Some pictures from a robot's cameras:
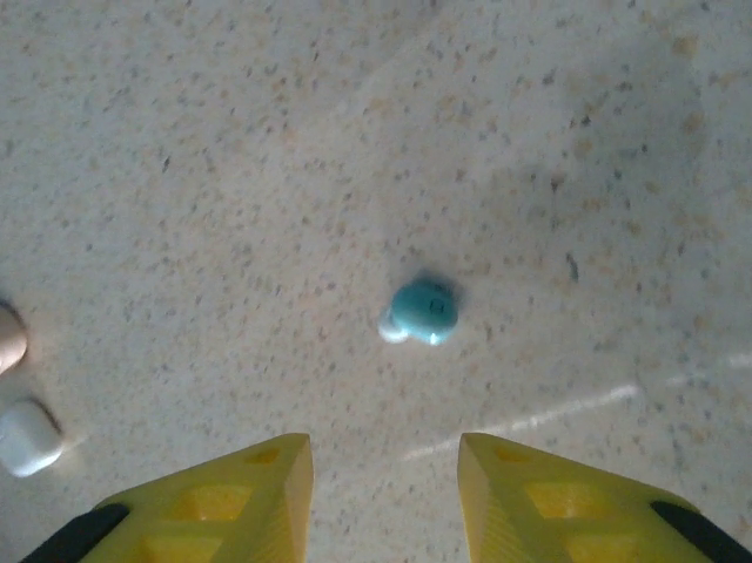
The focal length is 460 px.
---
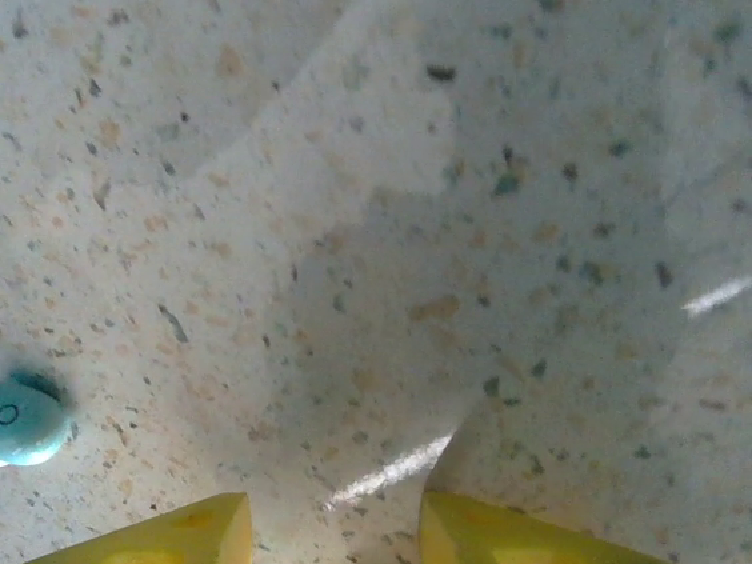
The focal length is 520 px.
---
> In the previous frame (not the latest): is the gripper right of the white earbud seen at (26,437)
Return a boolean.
true
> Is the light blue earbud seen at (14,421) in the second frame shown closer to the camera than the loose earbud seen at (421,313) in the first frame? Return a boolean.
true
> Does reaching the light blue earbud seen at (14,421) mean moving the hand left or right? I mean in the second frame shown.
left
